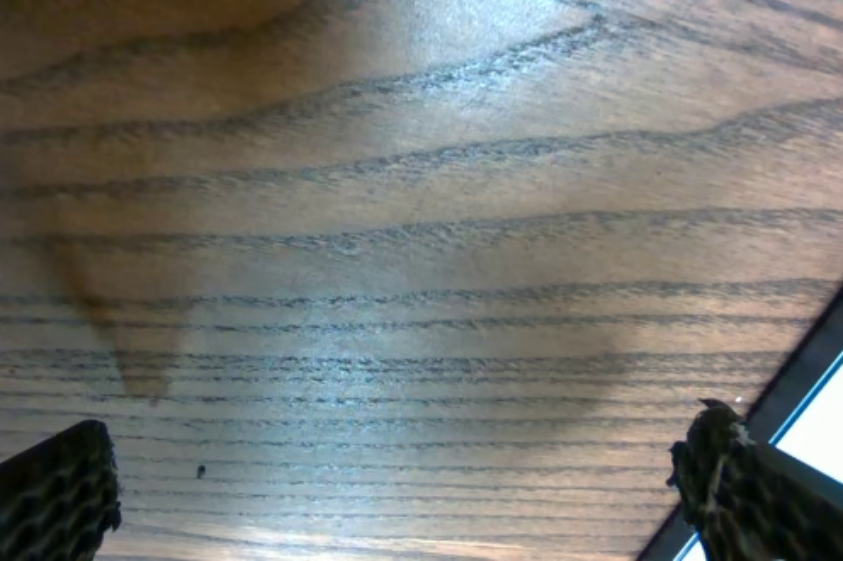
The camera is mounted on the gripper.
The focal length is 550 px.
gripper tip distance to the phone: 11 cm
